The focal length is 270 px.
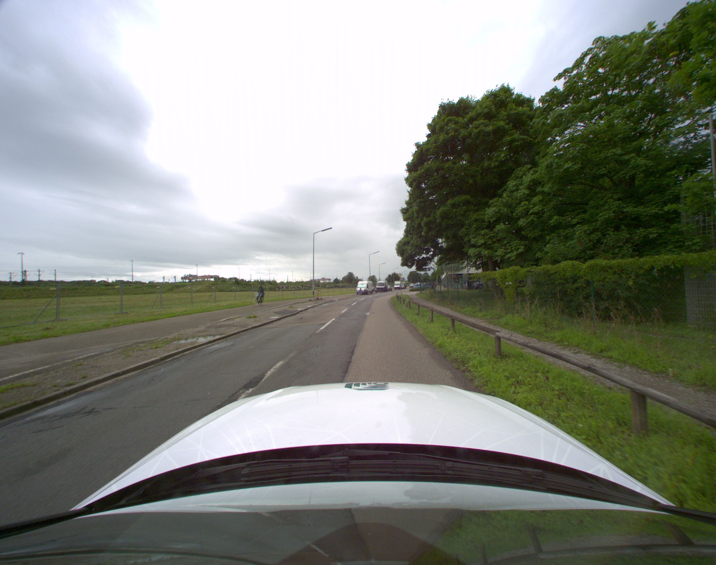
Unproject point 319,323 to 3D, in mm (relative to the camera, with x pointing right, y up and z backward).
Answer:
(-1789, -1751, -11070)

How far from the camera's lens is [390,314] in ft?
44.6

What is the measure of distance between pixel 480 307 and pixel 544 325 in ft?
23.9

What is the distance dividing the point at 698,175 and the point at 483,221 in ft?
33.0

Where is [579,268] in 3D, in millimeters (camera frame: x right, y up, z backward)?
(5080, 278, -6272)

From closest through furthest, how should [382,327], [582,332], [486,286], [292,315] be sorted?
[582,332] → [382,327] → [486,286] → [292,315]

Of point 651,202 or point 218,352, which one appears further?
point 651,202

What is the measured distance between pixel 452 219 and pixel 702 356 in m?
13.1

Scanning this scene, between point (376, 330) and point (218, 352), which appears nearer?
point (218, 352)

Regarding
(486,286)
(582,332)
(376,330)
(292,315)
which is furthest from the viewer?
(292,315)

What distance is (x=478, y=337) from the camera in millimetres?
6449

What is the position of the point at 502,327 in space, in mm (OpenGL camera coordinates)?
(4392, -1452, -8442)

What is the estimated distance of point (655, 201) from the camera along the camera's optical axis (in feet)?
28.6

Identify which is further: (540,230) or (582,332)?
(540,230)

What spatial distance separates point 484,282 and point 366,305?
32.4 feet

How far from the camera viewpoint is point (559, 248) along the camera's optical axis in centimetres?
987

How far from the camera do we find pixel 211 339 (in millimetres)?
8622

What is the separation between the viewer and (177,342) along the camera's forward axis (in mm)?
8603

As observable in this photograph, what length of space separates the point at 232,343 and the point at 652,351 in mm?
9685

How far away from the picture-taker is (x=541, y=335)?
6.83 metres

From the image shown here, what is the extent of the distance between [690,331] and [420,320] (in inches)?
289

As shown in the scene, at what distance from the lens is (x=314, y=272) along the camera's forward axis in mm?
32537

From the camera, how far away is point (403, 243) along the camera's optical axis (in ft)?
78.6
